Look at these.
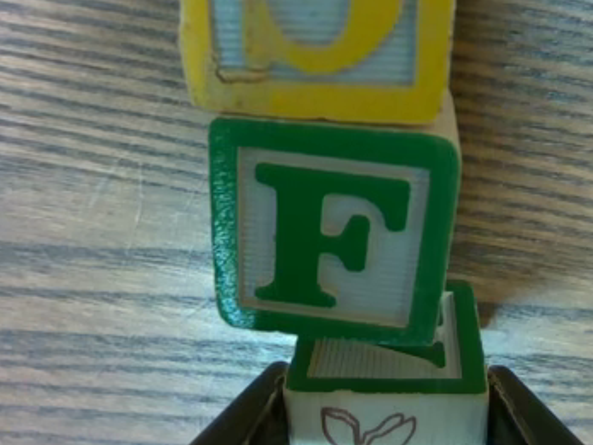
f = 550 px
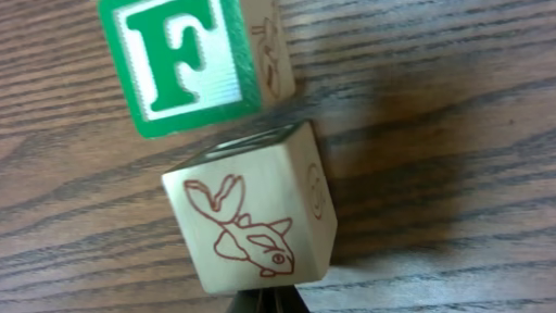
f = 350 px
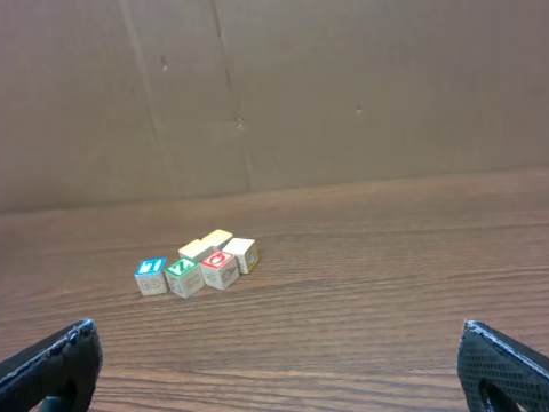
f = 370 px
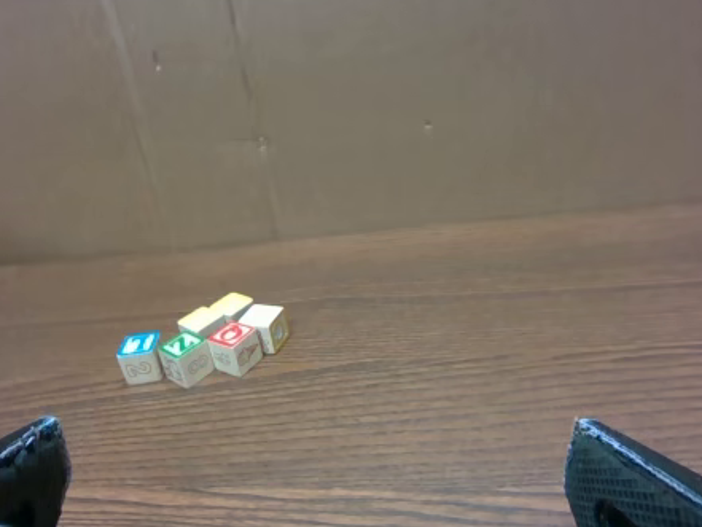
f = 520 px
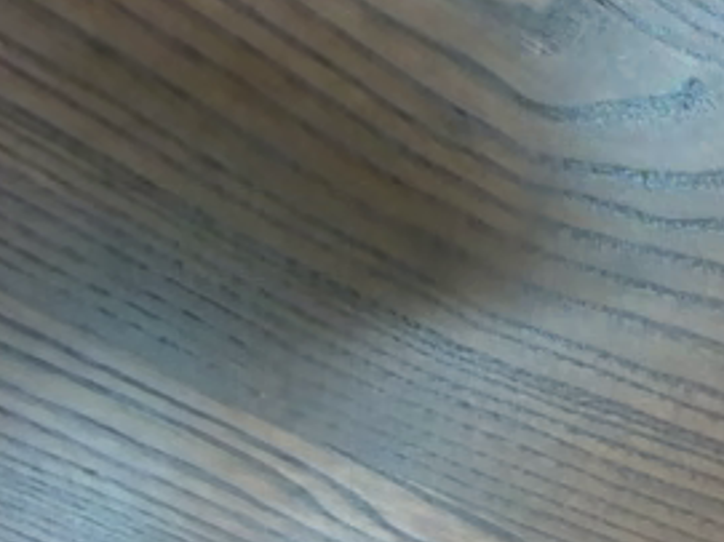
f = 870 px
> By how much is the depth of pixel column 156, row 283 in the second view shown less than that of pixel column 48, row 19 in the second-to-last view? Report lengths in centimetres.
42.5
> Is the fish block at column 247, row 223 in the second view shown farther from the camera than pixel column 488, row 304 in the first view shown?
no
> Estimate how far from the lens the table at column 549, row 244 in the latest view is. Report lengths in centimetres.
20.2
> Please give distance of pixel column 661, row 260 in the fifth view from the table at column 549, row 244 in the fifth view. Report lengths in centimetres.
2.8
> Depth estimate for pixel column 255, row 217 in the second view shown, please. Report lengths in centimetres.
7.3
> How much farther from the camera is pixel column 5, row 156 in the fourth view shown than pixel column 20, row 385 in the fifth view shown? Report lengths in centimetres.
41.8
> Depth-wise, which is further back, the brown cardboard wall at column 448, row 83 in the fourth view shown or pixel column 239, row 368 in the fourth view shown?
brown cardboard wall at column 448, row 83 in the fourth view shown
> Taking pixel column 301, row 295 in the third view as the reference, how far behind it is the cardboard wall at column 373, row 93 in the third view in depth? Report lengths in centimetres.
16.2
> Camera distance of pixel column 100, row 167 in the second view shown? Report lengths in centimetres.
11.8
